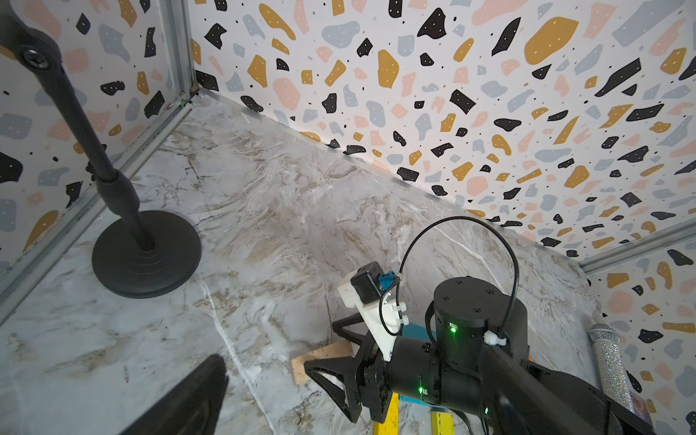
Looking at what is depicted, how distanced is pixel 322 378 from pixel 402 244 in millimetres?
295

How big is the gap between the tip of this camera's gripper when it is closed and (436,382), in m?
0.201

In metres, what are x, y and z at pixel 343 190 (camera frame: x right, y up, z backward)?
(0.000, 0.070, -0.520)

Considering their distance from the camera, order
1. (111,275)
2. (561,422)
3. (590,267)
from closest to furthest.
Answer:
1. (561,422)
2. (111,275)
3. (590,267)

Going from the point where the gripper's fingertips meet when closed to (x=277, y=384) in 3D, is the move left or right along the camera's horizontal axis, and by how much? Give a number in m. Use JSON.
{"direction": "left", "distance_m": 0.086}

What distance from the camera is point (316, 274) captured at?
406mm

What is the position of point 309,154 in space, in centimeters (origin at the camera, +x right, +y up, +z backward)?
(-7.6, 14.4, -53.1)

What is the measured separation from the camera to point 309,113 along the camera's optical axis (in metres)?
0.540

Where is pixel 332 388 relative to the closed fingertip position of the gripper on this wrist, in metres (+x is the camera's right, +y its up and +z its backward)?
(-0.013, -0.128, -0.191)

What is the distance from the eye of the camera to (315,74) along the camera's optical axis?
1.560 feet

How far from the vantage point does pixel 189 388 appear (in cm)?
7.7

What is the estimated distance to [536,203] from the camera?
2.079 ft

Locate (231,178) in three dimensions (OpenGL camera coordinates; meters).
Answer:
(-0.199, 0.079, -0.433)

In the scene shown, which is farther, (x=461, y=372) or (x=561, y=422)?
(x=461, y=372)

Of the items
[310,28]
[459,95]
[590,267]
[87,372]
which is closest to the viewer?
[87,372]

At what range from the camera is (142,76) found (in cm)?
41.6

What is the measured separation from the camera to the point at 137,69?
0.402 meters

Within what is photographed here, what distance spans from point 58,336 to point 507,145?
2.507ft

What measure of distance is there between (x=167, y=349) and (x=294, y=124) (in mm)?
460

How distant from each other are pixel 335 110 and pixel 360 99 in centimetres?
6.0

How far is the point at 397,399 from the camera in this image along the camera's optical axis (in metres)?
0.348

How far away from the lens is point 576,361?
1.770 feet

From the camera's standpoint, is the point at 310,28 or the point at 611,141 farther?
the point at 611,141

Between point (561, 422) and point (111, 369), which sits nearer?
point (561, 422)

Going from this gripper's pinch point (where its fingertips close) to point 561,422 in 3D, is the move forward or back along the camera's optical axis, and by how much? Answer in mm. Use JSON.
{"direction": "back", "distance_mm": 34}

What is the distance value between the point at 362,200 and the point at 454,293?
32.3 cm

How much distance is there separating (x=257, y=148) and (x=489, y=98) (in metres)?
0.457
